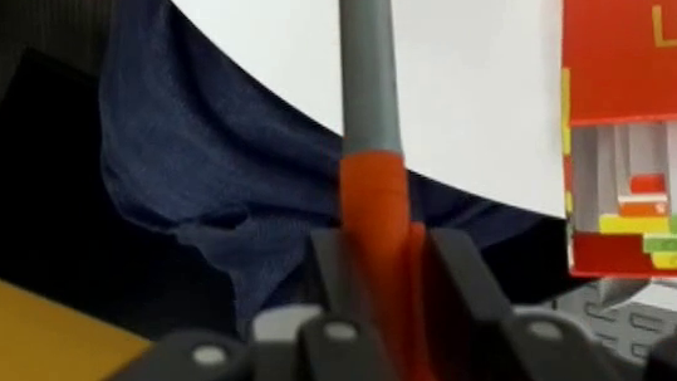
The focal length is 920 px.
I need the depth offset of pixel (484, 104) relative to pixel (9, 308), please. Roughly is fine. -42 inches
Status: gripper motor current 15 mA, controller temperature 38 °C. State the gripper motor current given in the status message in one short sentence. The gripper motor current is 15 mA.
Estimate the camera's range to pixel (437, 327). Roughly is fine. 6 inches
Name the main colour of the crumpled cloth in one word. Blue
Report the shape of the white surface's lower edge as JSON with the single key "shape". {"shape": "curved"}
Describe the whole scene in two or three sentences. A long grey and orange object extends up the middle of the view from between dark gripper parts. Behind it are a dark blue cloth and a white surface with a curved edge. A red box-like item with colourful details is on the right, and a yellow-orange surface shows in the lower left corner.
